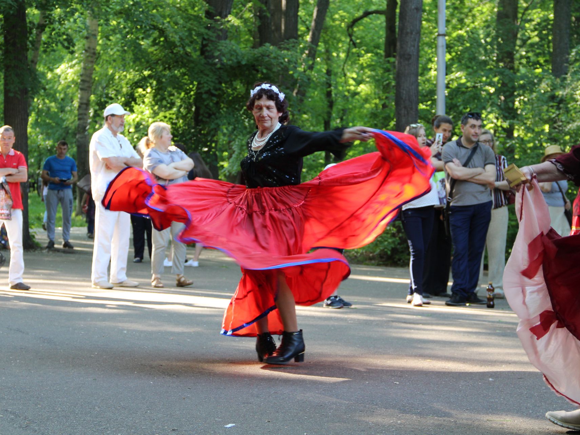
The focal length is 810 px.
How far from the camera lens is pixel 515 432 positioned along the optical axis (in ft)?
14.5

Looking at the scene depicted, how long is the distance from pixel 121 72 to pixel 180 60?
1.81 meters

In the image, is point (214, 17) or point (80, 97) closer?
point (214, 17)

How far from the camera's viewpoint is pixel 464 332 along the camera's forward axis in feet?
26.1

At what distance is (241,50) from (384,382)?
42.1ft

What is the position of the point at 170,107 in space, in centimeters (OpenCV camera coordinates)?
(-270, -248, 1810)

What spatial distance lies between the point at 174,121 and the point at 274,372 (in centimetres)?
1312

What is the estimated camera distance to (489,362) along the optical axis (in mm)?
6442

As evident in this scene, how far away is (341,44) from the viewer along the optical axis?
31.4 meters

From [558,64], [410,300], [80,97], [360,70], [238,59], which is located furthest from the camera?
[360,70]

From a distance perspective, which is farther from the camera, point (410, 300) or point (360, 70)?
point (360, 70)

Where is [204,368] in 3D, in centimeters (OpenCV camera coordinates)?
(-63, 111, 594)

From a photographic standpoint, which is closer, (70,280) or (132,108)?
(70,280)

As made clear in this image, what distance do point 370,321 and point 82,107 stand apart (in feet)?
59.8

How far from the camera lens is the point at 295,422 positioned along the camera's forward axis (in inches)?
178

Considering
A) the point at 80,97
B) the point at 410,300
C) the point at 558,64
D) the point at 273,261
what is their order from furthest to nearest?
the point at 80,97
the point at 558,64
the point at 410,300
the point at 273,261

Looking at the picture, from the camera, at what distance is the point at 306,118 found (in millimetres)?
19318

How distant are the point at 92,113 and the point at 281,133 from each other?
13.7 m

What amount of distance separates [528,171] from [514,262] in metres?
0.54

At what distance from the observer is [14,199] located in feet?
32.6

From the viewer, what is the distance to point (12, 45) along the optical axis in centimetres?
1446

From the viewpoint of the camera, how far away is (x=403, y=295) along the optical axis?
11078mm

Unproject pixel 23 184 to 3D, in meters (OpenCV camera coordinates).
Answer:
(-4.94, -0.61, 14.90)
